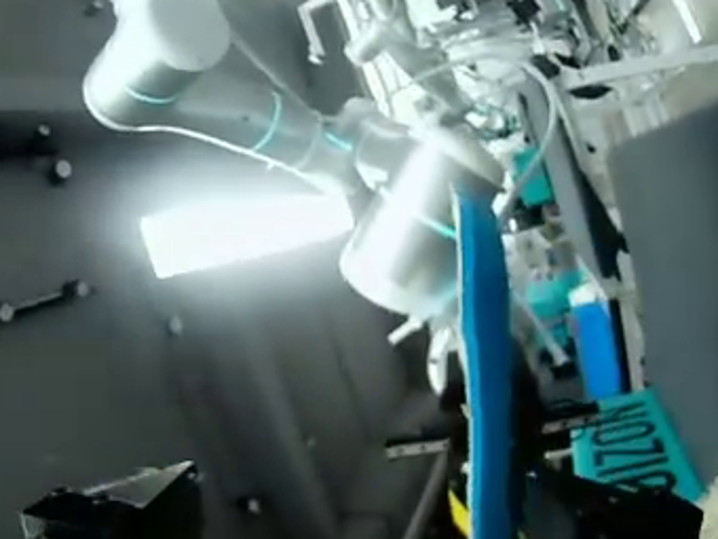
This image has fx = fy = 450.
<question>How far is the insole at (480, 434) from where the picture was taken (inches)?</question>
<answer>Around 4.5 in</answer>
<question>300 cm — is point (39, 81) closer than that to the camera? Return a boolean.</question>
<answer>True</answer>
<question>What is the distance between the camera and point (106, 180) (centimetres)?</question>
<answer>Around 257.3 cm</answer>
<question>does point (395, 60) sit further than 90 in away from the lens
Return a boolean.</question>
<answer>False</answer>
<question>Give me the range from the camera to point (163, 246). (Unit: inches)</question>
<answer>Around 78.2 in</answer>
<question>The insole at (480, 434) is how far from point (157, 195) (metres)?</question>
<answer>Around 3.256 m</answer>
